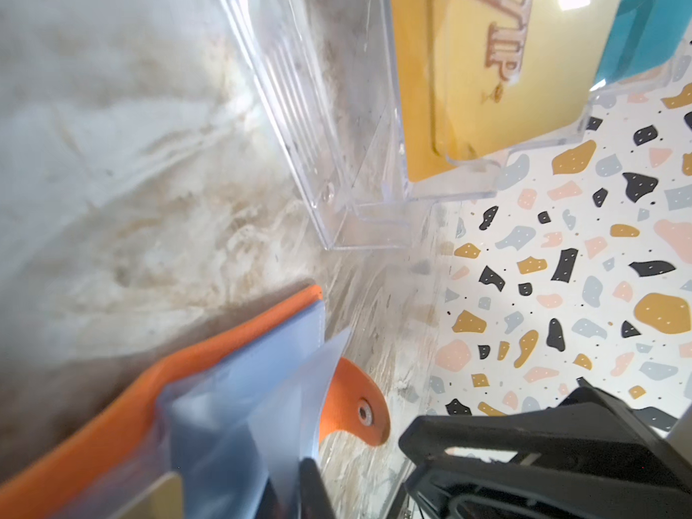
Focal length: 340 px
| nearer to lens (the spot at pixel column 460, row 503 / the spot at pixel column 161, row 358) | The spot at pixel column 161, row 358. |
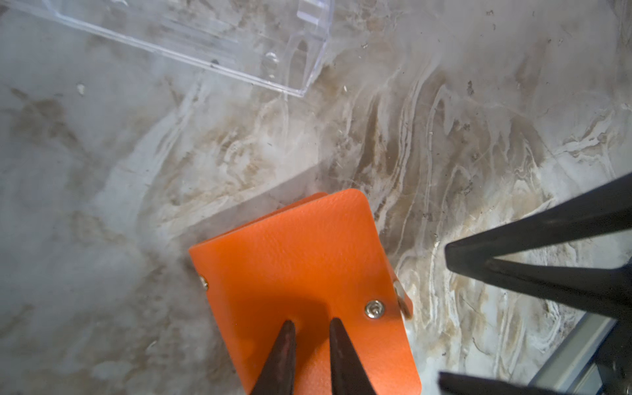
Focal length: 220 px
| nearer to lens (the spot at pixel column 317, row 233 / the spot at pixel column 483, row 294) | The spot at pixel column 317, row 233. |
